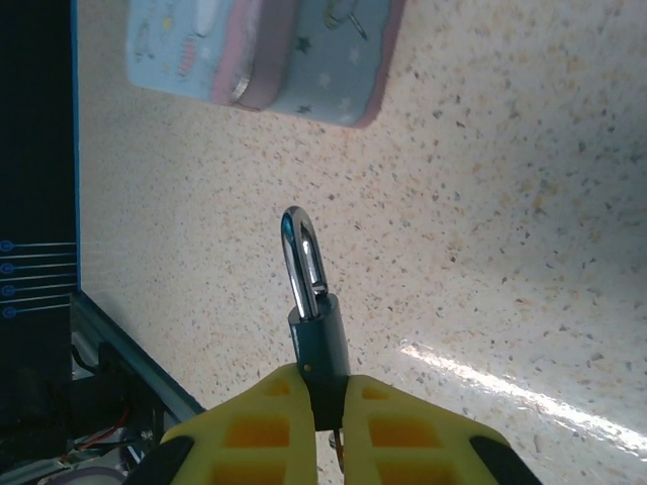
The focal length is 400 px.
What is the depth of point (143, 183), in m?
0.412
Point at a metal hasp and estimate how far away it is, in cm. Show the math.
Position in the image: (315, 317)
Edges: (293, 207), (336, 428)
Size in pixels = √((336 − 293)² + (428 − 207)²) = 225 px
Physical size ≈ 4.8 cm
Depth = focal length × physical size / size in pixels = 400 × 4.8 / 225 = 8.5 cm
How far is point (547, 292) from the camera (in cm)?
13.8
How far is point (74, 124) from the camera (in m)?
0.648
